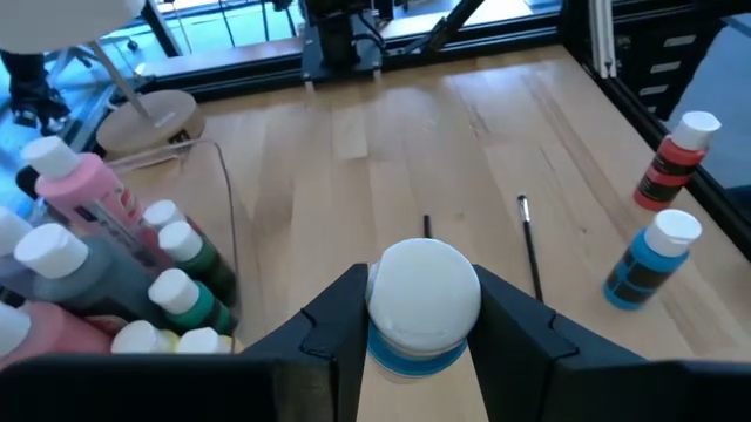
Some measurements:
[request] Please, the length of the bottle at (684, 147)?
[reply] 10.0 centimeters
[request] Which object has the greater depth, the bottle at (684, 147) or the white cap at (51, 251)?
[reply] the bottle
